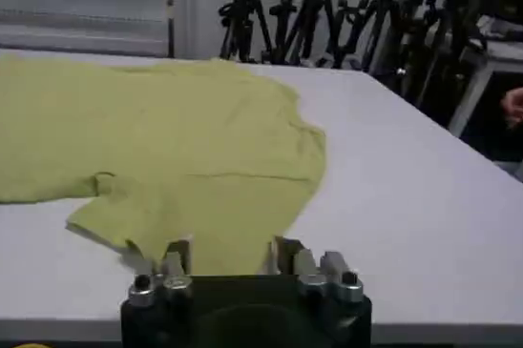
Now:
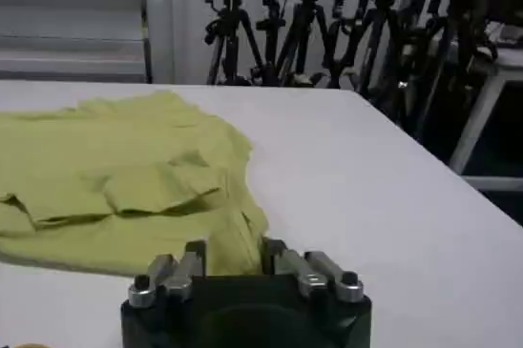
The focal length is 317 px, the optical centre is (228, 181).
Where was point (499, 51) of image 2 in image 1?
[488, 43]
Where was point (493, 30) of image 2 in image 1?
[484, 23]
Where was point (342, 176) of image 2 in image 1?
[365, 134]
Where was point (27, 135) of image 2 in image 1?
[103, 96]
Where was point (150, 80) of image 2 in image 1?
[174, 57]
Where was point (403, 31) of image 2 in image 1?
[403, 22]
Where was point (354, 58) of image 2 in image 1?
[356, 45]
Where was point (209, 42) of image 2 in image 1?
[225, 24]
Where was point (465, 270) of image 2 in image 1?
[458, 191]
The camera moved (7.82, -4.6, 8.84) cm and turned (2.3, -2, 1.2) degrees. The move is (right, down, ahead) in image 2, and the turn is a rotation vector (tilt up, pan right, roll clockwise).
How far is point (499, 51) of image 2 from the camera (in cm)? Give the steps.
Same point in image 1: (488, 43)
Lens distortion: small
Corrected for the turn = (488, 43) rotated by (-2.3, 2, -1.2) degrees = (499, 49)
Parallax in y = 49 - 51 = -2 px, too small to triangulate
Estimated depth ≈ 116.5 cm
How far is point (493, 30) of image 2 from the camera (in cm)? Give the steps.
Same point in image 1: (484, 23)
Lens distortion: small
Corrected for the turn = (484, 23) rotated by (-2.3, 2, -1.2) degrees = (494, 29)
Parallax in x = 494 - 493 = 1 px, too small to triangulate
Estimated depth ≈ 137.0 cm
